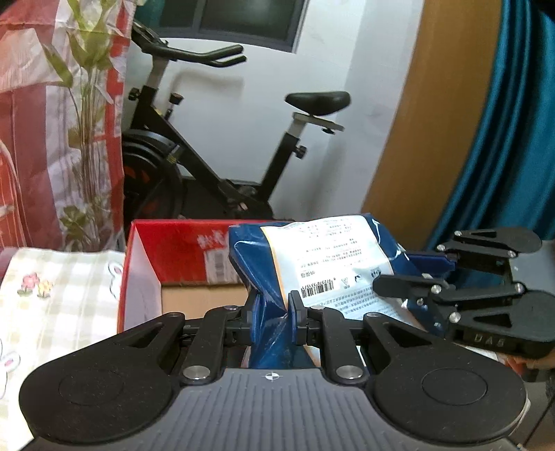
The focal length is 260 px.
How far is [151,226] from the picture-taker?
0.322 meters

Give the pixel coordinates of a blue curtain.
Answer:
(513, 139)

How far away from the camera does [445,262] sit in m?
0.166

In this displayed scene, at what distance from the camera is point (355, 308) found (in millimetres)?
172

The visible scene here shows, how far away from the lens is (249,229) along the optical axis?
17.9 cm

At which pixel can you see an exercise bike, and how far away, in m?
(194, 159), 0.968 m

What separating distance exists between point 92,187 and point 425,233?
3.762 feet

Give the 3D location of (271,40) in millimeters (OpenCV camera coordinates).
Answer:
(-7, -987, 1050)

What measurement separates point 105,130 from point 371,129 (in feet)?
3.051

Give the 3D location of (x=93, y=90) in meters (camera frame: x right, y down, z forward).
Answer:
(-0.502, -0.399, 0.509)

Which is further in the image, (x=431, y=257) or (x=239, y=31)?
(x=239, y=31)

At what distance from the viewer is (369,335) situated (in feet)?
0.266

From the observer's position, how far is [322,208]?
1.304 m

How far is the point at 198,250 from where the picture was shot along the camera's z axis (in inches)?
14.50

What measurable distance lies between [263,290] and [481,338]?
13.6cm

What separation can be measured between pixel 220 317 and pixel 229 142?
1.220 m

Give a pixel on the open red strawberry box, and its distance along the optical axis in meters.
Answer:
[180, 256], 0.364 meters

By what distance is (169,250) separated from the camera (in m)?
0.353

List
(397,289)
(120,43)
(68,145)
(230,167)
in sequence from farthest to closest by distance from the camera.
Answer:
1. (230,167)
2. (120,43)
3. (68,145)
4. (397,289)

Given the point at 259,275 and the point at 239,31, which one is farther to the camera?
the point at 239,31

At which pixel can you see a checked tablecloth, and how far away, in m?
[58,295], 0.306 m
